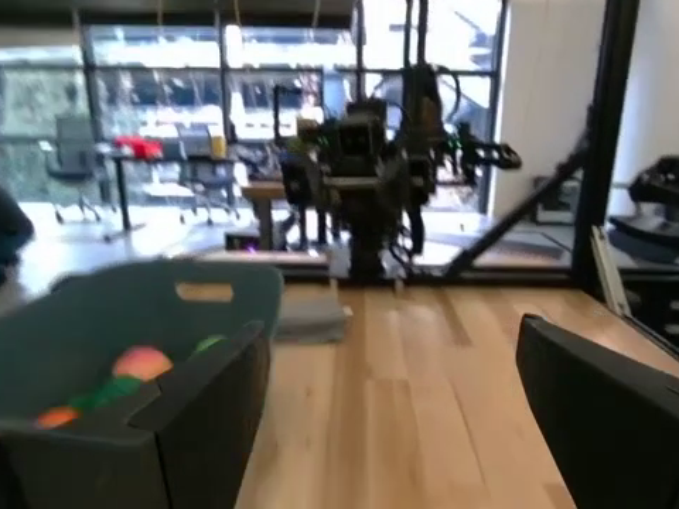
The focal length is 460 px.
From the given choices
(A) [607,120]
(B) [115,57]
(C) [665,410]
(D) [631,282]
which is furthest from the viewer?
(B) [115,57]

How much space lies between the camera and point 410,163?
0.57m

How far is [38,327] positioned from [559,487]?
1.378 feet

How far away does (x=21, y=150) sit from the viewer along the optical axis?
3.99 m

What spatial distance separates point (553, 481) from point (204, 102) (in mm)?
4025

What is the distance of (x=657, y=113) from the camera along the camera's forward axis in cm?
339.9

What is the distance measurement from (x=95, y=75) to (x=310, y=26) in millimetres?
1848

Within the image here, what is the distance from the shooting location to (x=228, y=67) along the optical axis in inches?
149.72

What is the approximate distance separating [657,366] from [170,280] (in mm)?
554

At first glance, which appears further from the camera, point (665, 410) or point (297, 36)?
point (297, 36)

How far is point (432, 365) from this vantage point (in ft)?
1.70

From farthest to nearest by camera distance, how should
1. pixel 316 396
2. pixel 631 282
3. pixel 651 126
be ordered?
pixel 651 126, pixel 631 282, pixel 316 396

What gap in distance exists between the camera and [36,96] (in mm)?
3889

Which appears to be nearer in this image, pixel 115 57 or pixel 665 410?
pixel 665 410

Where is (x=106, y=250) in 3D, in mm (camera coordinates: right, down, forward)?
(-1682, -24, 3333)

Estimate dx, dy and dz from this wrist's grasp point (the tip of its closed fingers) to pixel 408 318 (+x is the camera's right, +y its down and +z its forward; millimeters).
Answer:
(84, 71, 533)

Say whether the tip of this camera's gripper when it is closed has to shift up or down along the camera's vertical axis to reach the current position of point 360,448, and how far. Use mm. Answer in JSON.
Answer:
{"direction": "down", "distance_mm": 142}

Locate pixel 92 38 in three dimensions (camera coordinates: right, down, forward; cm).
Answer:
(-203.8, -178.1, 380.7)

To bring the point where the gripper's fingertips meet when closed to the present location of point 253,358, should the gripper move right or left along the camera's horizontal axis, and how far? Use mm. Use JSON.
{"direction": "left", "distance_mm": 29}

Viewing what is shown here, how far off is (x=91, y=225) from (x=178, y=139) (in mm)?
1128

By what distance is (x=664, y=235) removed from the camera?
2.41 m

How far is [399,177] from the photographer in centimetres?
55.6

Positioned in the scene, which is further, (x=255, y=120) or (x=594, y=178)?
(x=255, y=120)

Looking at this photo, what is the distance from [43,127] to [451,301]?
4375 millimetres

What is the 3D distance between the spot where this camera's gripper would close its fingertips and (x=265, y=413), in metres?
0.35

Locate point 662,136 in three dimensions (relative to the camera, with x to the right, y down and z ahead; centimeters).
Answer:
(245.2, -89.5, 340.0)

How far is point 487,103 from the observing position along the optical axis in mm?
3812
